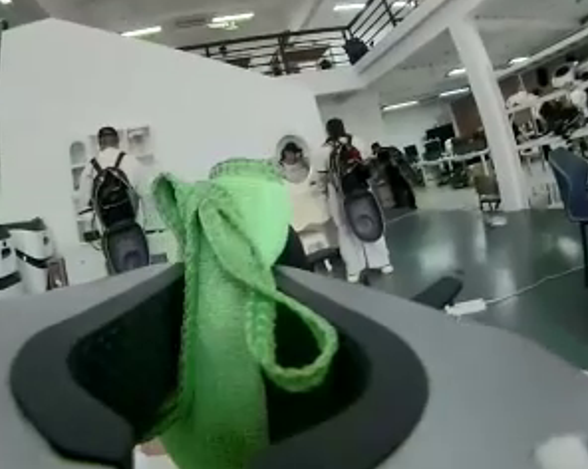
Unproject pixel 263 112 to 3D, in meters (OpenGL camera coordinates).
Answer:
(-0.330, 1.393, -3.270)

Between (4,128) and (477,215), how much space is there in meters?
6.132

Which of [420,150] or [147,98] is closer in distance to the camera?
[147,98]

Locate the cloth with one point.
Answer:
[225, 312]

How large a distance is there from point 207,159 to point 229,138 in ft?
1.164

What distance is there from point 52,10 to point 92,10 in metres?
1.673

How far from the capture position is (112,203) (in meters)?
2.024

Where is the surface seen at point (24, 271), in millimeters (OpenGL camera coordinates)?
(-2356, -535, -2175)

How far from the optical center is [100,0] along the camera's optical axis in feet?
14.762

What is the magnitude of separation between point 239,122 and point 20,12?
5.826 metres

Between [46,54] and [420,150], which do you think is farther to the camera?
[420,150]

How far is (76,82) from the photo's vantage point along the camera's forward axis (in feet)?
8.271

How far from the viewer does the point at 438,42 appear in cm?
370.4

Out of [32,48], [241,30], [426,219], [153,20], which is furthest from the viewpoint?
[241,30]

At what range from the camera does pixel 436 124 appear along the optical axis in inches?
318.22

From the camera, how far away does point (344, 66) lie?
507.8 centimetres

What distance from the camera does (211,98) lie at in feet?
9.935

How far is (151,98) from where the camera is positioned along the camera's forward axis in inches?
110.46
